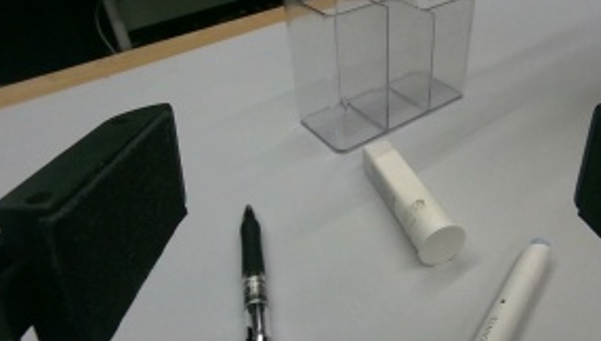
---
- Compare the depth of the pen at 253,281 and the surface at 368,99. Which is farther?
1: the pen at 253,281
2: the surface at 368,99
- 2: the surface at 368,99
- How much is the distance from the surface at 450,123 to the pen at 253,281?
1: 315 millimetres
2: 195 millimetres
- 2: 195 millimetres
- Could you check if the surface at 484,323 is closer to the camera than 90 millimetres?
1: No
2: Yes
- 1: No
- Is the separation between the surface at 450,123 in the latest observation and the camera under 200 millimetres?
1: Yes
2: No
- 2: No
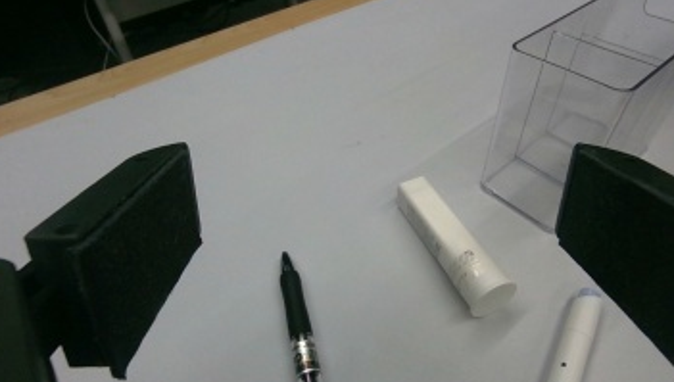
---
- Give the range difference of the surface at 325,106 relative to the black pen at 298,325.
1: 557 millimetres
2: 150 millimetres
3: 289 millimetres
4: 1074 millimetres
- 2: 150 millimetres
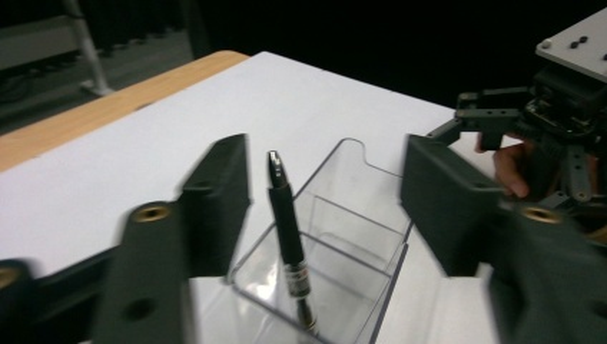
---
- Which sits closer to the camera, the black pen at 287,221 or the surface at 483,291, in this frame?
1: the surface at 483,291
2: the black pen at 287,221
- 2: the black pen at 287,221
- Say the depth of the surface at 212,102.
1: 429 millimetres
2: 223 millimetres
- 1: 429 millimetres
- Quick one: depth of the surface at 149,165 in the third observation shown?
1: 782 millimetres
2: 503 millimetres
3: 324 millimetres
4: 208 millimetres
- 3: 324 millimetres
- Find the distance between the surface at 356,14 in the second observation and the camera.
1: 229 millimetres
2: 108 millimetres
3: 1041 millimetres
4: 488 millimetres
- 4: 488 millimetres
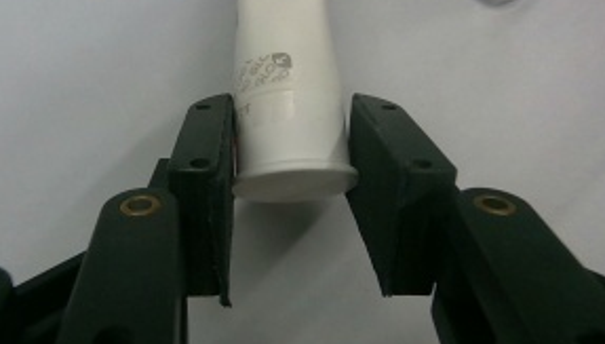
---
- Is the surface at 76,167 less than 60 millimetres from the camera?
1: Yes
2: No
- 2: No
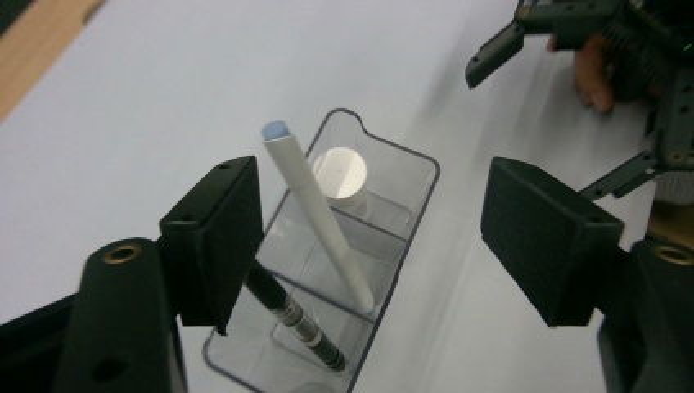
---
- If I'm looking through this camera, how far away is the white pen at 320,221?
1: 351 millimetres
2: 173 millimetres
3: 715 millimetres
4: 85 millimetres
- 2: 173 millimetres
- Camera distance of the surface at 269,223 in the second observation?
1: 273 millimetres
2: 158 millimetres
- 1: 273 millimetres
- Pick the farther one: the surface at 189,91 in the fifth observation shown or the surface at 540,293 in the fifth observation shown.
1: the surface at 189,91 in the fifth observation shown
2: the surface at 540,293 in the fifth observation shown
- 1: the surface at 189,91 in the fifth observation shown
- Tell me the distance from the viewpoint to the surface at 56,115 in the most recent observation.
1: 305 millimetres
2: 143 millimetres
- 1: 305 millimetres
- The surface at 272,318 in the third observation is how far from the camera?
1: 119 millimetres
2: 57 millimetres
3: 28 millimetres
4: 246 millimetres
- 1: 119 millimetres
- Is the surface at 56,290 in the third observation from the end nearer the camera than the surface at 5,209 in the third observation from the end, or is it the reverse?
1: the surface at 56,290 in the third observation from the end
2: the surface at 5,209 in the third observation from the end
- 1: the surface at 56,290 in the third observation from the end
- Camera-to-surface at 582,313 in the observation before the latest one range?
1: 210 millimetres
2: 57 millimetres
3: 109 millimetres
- 2: 57 millimetres
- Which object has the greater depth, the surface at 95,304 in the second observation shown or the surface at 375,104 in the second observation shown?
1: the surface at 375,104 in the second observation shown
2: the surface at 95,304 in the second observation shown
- 1: the surface at 375,104 in the second observation shown
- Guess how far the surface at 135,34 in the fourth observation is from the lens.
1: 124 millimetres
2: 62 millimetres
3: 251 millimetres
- 1: 124 millimetres
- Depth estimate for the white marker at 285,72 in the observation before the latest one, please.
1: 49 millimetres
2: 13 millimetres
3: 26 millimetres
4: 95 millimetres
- 4: 95 millimetres
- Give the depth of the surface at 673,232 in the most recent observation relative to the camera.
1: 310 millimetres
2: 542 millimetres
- 1: 310 millimetres
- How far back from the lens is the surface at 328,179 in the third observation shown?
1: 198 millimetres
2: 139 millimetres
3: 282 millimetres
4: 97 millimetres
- 1: 198 millimetres
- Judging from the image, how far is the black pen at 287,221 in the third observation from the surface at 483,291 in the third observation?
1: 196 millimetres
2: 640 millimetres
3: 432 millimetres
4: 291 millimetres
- 1: 196 millimetres
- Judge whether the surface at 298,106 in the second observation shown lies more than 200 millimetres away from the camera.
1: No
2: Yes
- 2: Yes
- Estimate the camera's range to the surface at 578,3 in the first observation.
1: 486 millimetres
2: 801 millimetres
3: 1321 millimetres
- 1: 486 millimetres
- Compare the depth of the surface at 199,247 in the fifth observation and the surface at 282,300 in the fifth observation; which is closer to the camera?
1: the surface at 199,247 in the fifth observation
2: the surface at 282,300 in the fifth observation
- 1: the surface at 199,247 in the fifth observation
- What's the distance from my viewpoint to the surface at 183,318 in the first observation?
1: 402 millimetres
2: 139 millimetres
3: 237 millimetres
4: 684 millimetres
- 3: 237 millimetres
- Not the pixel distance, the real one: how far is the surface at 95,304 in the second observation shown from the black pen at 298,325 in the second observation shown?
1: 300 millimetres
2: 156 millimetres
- 2: 156 millimetres
